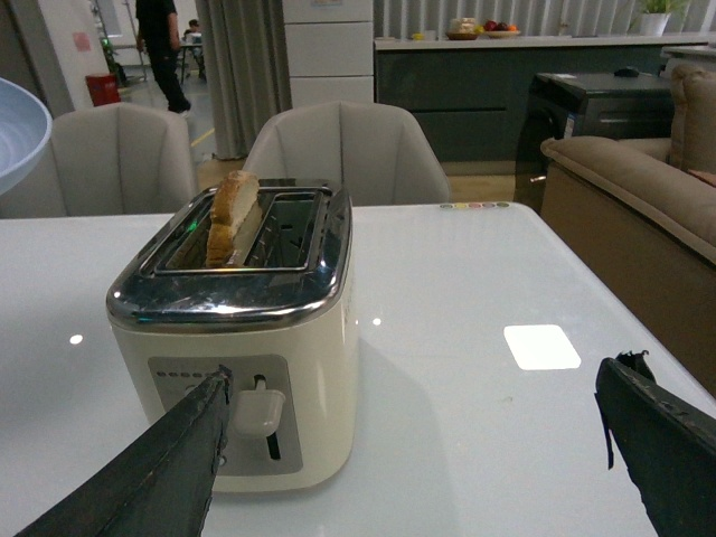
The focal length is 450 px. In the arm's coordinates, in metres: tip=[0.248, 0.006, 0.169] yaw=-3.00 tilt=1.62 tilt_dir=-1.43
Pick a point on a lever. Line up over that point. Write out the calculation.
Lever: at (260, 408)
Spot straight below the gripper: below the picture
Gap right in the picture ≈ -0.068 m
Gap up in the picture ≈ 0.110 m
Picture right, in the arm's axes = (cos(yaw), sin(yaw)) = (cos(-3.00), sin(-3.00)) = (-0.990, -0.141)
Picture up, in the arm's axes = (-sin(yaw), cos(yaw)) = (0.141, -0.990)
Move = gap right × picture right + gap up × picture up = -0.068 × (-0.990, -0.141) + 0.110 × (0.141, -0.990) = (0.083, -0.099) m
New position = tip + move = (0.248, 0.006) + (0.083, -0.099) = (0.331, -0.093) m
Length of the move = √(0.083² + (-0.099)²) = 0.129 m
Lined up to begin with (within 0.02 m)? 0.129 ≥ 0.02, so no
